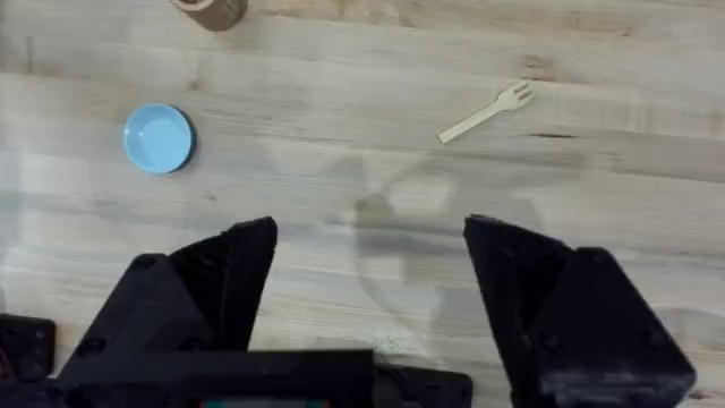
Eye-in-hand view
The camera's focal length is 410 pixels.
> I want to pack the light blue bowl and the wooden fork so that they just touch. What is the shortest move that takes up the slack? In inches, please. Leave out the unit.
10.9
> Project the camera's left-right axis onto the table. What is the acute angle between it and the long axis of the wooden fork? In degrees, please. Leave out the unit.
27
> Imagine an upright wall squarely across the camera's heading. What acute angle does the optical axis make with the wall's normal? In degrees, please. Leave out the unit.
85
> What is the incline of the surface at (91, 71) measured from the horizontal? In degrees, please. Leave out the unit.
0
